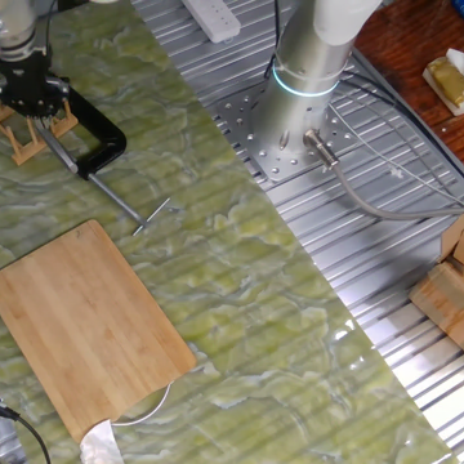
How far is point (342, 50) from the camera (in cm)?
99.5
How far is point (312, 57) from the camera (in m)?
1.001
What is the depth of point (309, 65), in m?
1.016
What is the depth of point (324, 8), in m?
0.894
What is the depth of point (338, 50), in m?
0.990
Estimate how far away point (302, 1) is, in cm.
94.7
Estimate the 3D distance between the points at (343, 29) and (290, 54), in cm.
10.8
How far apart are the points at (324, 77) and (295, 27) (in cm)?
10.8
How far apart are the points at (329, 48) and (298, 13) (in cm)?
7.6
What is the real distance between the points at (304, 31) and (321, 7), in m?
0.077
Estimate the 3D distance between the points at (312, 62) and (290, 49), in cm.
4.4
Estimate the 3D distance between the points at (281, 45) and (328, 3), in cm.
16.5
